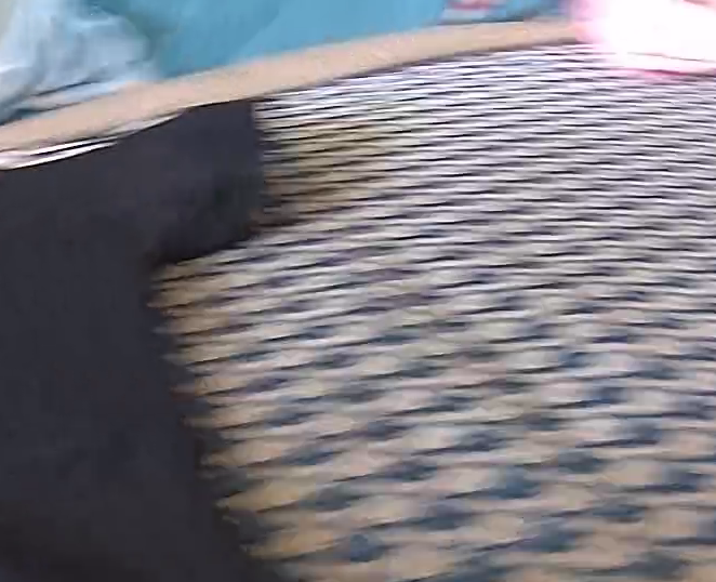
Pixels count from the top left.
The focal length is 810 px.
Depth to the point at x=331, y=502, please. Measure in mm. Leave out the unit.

245

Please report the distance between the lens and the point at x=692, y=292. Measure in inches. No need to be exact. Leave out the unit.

13

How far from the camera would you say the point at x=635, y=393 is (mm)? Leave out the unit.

279

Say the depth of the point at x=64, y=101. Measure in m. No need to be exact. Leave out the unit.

0.54

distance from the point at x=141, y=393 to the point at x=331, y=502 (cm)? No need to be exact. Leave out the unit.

9

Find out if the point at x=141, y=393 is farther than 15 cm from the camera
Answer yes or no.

yes

